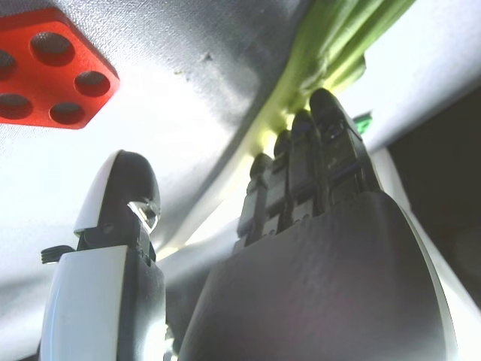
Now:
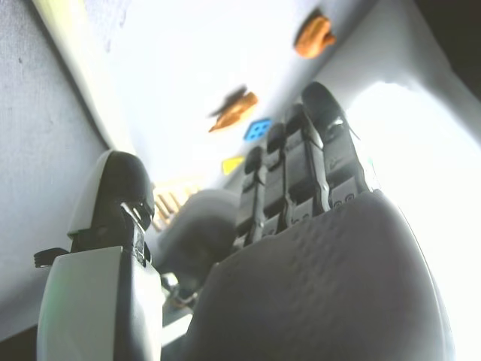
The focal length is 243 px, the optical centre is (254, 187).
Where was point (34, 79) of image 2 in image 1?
[190, 178]
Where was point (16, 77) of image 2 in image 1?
[183, 176]
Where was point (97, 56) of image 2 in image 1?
[238, 173]
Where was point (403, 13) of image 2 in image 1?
[387, 168]
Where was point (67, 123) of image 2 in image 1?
[176, 205]
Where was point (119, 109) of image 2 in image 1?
[215, 201]
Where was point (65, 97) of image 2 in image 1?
[194, 190]
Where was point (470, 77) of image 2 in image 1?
[423, 218]
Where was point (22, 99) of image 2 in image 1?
[171, 188]
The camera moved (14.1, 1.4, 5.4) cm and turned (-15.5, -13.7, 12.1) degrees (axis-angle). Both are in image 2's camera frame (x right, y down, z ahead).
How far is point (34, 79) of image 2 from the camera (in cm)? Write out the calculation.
Match in image 1: (190, 178)
Lens distortion: too large to triangulate
Depth by eye ≈ 16.5 cm
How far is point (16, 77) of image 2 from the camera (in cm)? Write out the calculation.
Match in image 1: (183, 176)
Lens distortion: too large to triangulate
Depth by eye ≈ 15.8 cm
